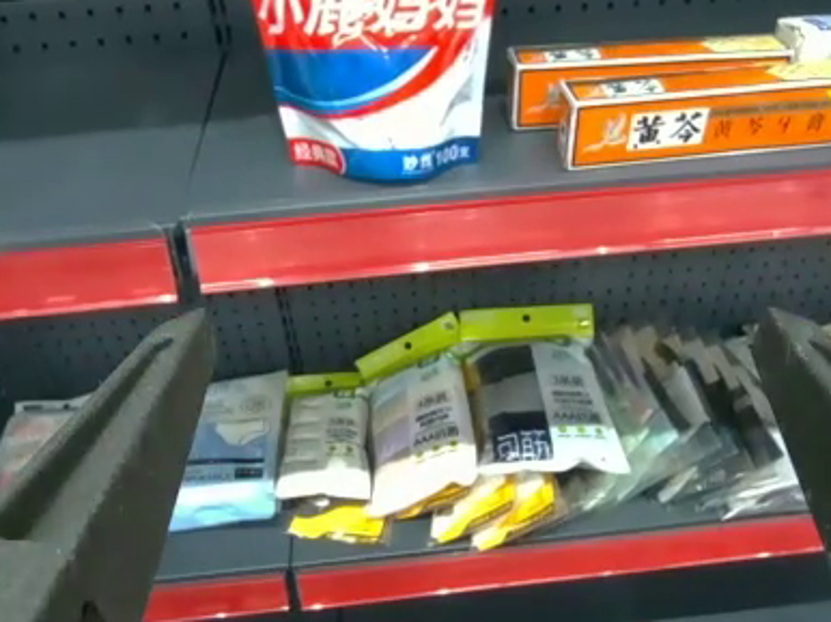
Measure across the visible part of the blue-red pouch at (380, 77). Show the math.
Actual span ≈ 12.7 cm
Endpoints: (272, 77), (485, 77)
Span in the image = 485 - 272 = 213 px
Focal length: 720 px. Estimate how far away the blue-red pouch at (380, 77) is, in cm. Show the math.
Depth = focal length × actual span / span in the image = 720 × 12.7 / 213 = 42.9 cm
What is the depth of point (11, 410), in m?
0.876
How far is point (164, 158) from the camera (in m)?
0.488
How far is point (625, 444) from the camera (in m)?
0.744
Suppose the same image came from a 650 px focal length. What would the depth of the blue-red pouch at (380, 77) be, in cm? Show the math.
Depth = focal length × actual span / span in the image = 650 × 12.7 / 213 = 38.8 cm
